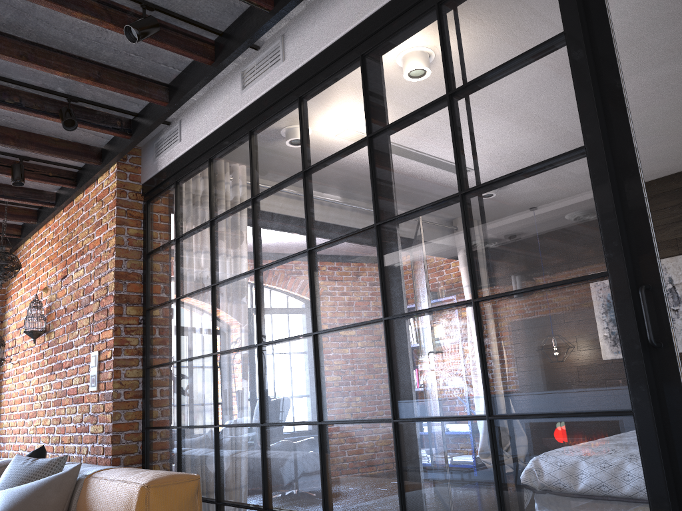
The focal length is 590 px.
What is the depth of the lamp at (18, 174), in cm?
413.9
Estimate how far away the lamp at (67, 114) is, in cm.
340.1
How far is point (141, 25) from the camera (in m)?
2.62
